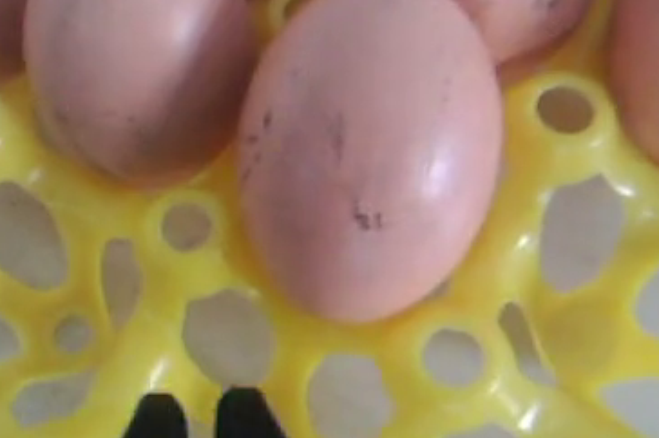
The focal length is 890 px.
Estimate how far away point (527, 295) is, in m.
0.171
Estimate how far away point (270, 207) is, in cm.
14.4
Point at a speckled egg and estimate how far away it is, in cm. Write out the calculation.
Position in the image: (372, 145)
Opposite edges: (243, 105), (492, 188)
Size in pixels = √((492 - 243)² + (188 - 105)²) = 262 px
Physical size ≈ 4.2 cm
Distance = focal length × physical size / size in pixels = 890 × 4.2 / 262 = 14.3 cm
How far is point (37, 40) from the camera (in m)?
0.157
